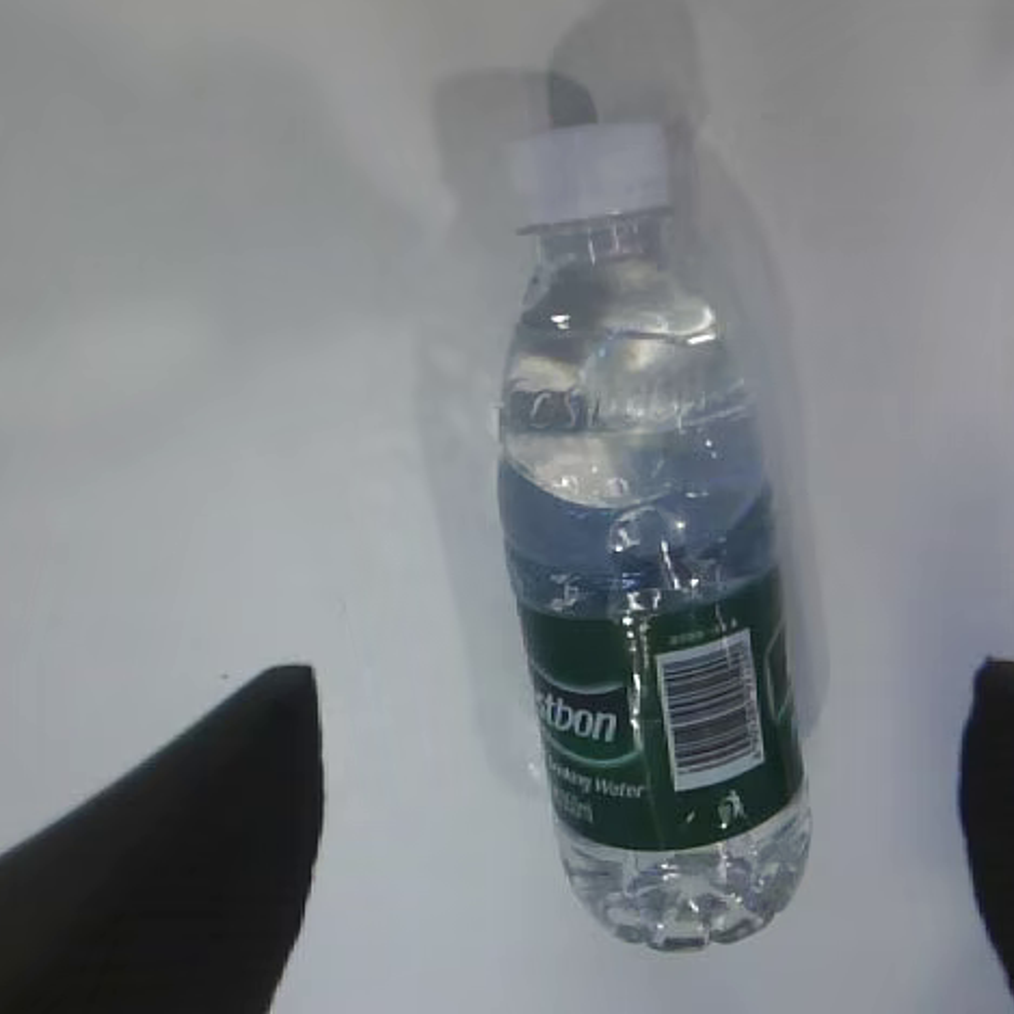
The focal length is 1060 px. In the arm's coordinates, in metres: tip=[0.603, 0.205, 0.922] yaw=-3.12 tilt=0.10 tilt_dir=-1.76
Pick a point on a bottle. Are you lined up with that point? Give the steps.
Bottle: at (634, 494)
Spot straight below the gripper: (629, 498)
Gap right in the picture ≈ 0.001 m
Gap up in the picture ≈ 0.001 m
Picture right, in the arm's axes = (cos(yaw), sin(yaw)) = (cos(-3.12), sin(-3.12)) = (-1.000, -0.022)
Picture up, in the arm's axes = (-sin(yaw), cos(yaw)) = (0.022, -1.000)
Move = gap right × picture right + gap up × picture up = 0.001 × (-1.000, -0.022) + 0.001 × (0.022, -1.000) = (-0.001, -0.001) m
New position = tip + move = (0.603, 0.205) + (-0.001, -0.001) = (0.602, 0.204) m
Distance to move = √((-0.001)² + (-0.001)²) = 0.001 m
Lined up (within 0.02 m)? 0.001 < 0.02, so yes
